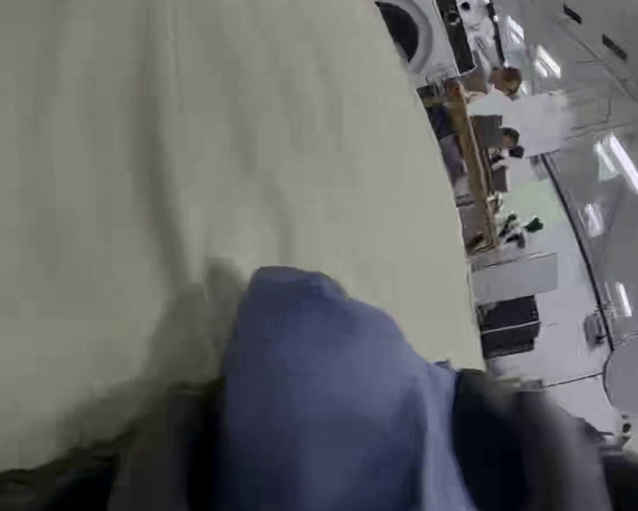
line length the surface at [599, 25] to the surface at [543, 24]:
1.54 m
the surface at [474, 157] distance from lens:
1.60 m
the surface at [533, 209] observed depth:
4.84 m
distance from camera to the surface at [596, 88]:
4.55 m
